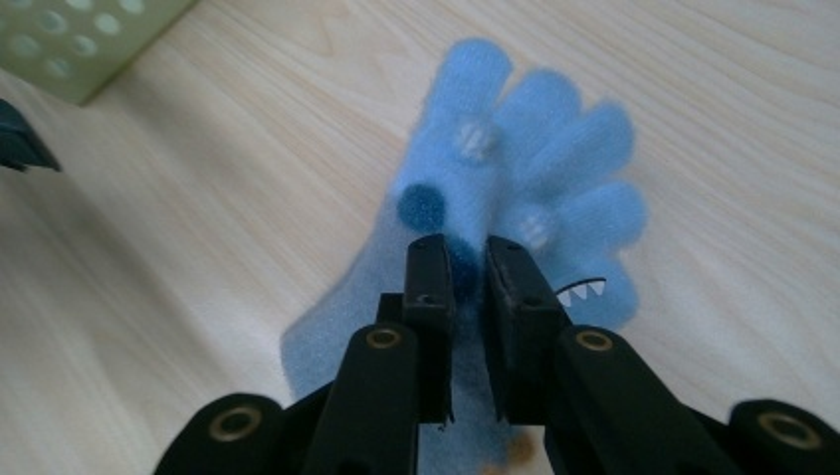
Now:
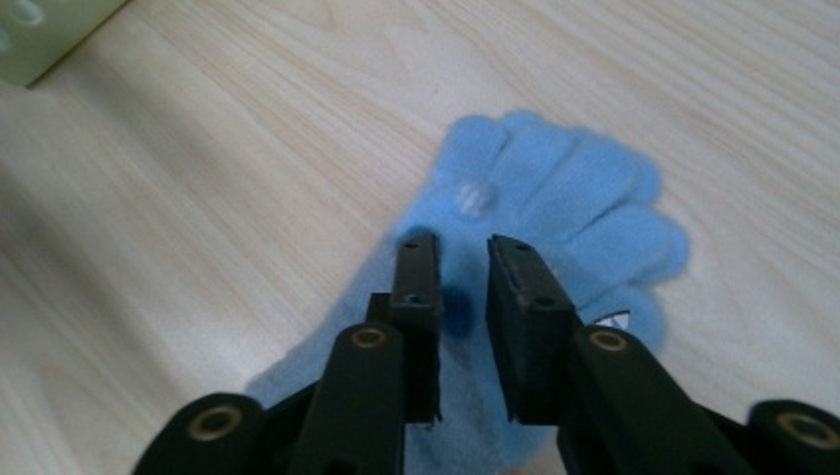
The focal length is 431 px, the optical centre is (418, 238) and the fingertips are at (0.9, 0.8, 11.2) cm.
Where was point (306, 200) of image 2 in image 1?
[308, 198]
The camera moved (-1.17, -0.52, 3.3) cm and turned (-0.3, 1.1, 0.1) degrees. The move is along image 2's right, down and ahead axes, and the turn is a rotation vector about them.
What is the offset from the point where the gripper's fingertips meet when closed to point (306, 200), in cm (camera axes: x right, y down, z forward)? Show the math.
Match in image 1: (308, 198)
Lens distortion: small
Corrected for the turn = (308, 198) rotated by (0.3, -1.1, -0.1) degrees = (299, 196)
Shift in x = 299 − 306 = -7 px, too small to triangulate
Estimated depth ≈ 15.7 cm
Right of the camera = (x − centre x) × depth / focal length = (306 − 418) × 15.7 / 431 = -4.1 cm
Down from the camera = (y − centre y) × depth / focal length = (200 − 238) × 15.7 / 431 = -1.4 cm
Offset = (right, down, depth) − fingertips = (-4.1, -1.4, 15.7) − (0.9, 0.8, 11.2) = (-5.0, -2.2, 4.5) cm
Between the fingers? no
